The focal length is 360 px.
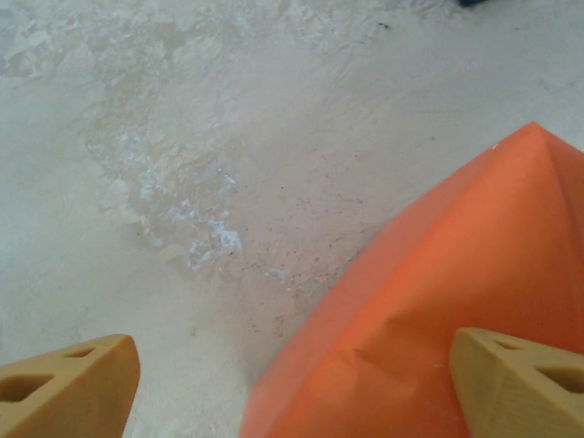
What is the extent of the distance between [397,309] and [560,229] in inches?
1.84

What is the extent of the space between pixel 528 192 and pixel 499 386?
0.161 ft

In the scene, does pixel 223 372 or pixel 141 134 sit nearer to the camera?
pixel 223 372

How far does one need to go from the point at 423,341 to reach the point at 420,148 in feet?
0.67

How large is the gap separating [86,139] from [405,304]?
0.903 ft

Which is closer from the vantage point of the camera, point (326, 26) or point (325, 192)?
point (325, 192)

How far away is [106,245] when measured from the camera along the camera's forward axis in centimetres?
25.7

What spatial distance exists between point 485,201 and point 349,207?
16.3cm

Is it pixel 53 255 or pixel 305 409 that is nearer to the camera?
pixel 305 409

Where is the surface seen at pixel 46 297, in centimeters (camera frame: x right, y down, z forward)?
(-17.1, 5.8, 24.9)

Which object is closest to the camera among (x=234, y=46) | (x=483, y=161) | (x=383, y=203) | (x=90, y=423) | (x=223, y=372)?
(x=90, y=423)

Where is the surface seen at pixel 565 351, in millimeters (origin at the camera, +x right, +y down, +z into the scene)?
(59, 29, 75)

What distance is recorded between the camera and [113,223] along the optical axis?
26.1 centimetres

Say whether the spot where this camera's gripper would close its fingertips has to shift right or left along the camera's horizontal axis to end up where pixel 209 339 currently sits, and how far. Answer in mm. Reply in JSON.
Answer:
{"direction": "left", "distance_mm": 54}

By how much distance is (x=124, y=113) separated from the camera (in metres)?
0.28

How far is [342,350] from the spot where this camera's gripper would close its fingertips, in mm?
14

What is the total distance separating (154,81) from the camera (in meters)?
0.29

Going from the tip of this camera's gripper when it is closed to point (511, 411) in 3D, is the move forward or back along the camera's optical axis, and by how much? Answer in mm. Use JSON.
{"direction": "back", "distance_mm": 24}

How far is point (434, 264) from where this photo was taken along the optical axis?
0.10 meters

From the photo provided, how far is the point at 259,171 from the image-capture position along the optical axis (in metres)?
0.27

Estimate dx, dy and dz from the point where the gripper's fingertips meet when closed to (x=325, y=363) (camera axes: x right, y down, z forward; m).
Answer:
(0.009, 0.006, 0.003)

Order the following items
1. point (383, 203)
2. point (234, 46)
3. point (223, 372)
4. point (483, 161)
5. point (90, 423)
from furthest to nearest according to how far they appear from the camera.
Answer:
point (234, 46) > point (383, 203) > point (223, 372) > point (483, 161) > point (90, 423)

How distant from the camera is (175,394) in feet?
0.77

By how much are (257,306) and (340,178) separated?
0.11 meters

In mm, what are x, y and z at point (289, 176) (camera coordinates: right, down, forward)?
(1, -30, 267)

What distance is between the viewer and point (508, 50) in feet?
0.94

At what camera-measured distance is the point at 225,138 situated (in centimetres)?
27.5
